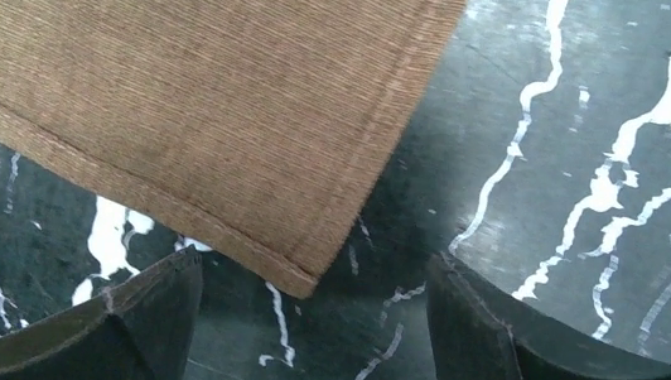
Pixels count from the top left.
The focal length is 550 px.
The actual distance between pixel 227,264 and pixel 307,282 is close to 1.0in.
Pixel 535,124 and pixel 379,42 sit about 1.9in from each other.
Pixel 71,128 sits 5.9in from the camera.
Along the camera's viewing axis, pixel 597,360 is 2.8in out.
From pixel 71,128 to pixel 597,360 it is 5.4in.
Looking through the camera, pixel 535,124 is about 5.8in away.
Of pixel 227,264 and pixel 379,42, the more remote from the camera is pixel 227,264.
